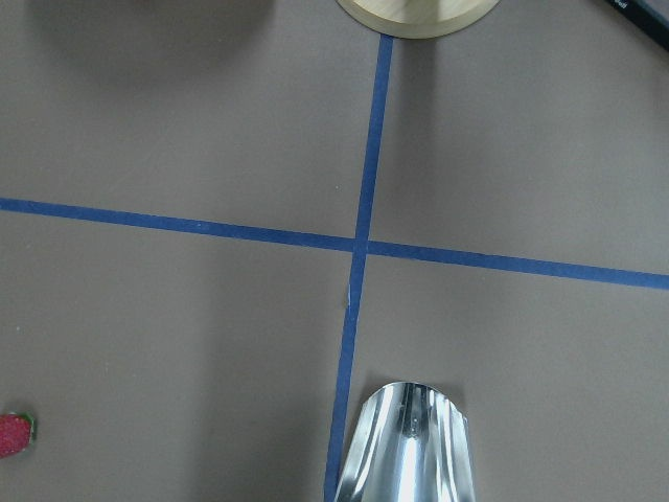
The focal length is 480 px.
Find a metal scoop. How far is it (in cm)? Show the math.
Location: (413, 445)
Endpoints: (351, 441), (468, 441)
Apparent size = 468 - 351 = 117 px
Physical size ≈ 8.1 cm
Distance = focal length · physical size / apparent size = 480 · 8.1 / 117 = 33.2 cm
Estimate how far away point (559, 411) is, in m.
0.339
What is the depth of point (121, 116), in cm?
37.5
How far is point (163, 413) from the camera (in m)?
0.363
